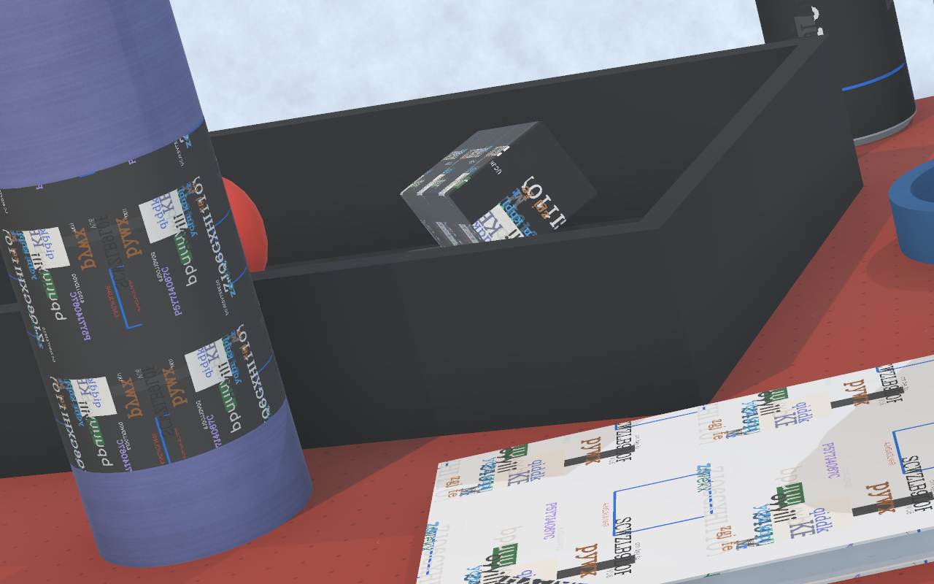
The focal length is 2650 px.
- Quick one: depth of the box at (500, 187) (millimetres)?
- 1081 millimetres.
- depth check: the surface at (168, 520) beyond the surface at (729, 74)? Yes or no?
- No.
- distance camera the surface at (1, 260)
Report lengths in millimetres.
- 1245 millimetres.
